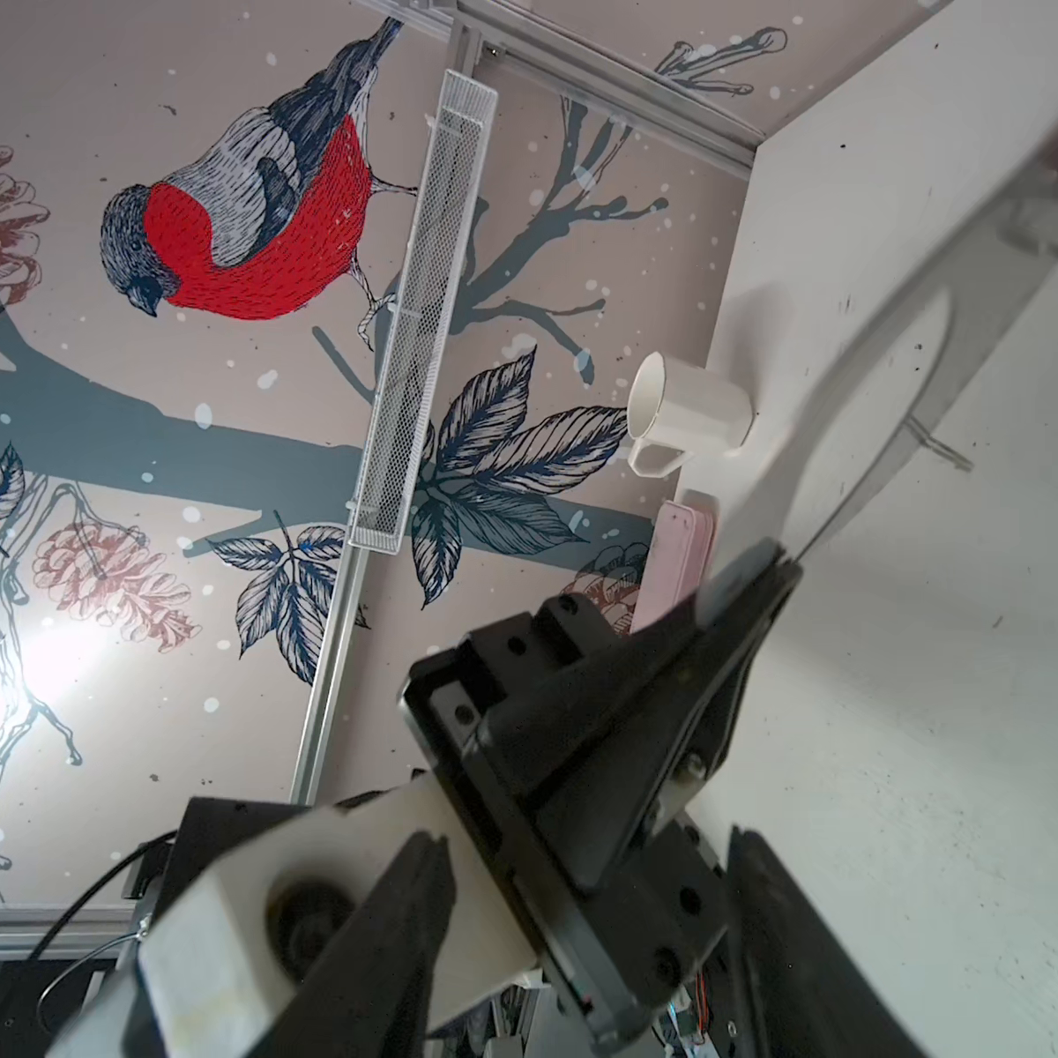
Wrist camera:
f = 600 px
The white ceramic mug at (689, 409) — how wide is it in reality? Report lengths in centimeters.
It measures about 11.9 cm.
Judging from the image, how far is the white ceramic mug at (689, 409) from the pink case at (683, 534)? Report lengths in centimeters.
About 13.4 cm.
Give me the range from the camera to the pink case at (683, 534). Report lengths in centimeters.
Roughly 64.5 cm from the viewpoint.
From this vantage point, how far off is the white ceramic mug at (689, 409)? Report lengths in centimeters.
I'd say 57.6 cm.
